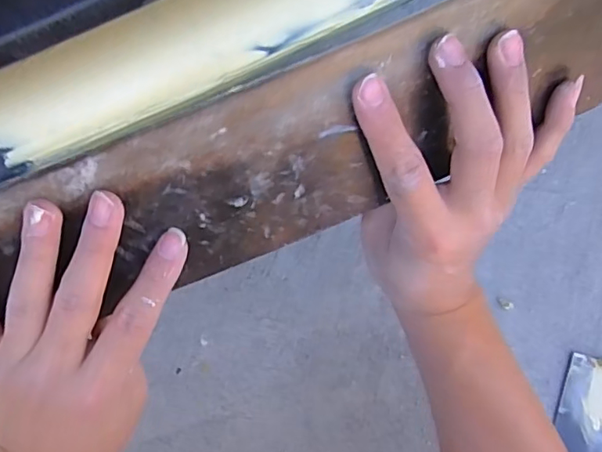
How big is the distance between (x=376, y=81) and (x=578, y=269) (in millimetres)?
324

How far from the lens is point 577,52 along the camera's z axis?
27.4 cm

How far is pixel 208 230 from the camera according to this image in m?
0.271

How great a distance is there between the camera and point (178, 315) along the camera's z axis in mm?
479

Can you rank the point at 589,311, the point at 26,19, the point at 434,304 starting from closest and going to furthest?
the point at 26,19, the point at 434,304, the point at 589,311

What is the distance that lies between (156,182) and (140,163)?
0.49 inches

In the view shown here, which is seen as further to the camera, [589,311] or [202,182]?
[589,311]

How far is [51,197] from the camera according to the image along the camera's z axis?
0.240 metres

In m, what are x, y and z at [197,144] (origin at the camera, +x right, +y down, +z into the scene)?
(-0.047, -0.037, 0.243)

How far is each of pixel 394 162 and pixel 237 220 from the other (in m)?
0.083

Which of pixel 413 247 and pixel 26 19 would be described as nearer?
pixel 26 19

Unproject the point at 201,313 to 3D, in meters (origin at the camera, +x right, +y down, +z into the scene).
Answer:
(-0.090, 0.080, 0.479)

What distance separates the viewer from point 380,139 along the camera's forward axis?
0.246 meters

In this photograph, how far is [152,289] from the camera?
25.6cm

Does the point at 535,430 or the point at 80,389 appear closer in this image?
the point at 80,389

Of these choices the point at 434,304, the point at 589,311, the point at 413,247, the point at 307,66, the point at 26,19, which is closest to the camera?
the point at 26,19

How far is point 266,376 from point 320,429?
6.6cm

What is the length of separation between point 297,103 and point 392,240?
0.305ft

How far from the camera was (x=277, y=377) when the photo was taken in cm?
46.9

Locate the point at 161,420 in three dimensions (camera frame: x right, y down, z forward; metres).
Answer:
(-0.124, 0.173, 0.467)

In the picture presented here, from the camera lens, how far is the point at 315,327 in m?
0.473

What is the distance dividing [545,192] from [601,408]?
18.9 cm

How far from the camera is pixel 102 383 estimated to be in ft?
0.830
